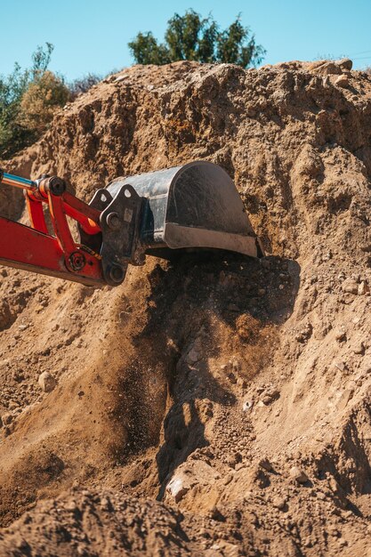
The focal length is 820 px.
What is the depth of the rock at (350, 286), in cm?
806.2
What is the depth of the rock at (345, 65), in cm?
1066.4
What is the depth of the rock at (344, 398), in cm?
694.9
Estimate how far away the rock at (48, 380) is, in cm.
874.2
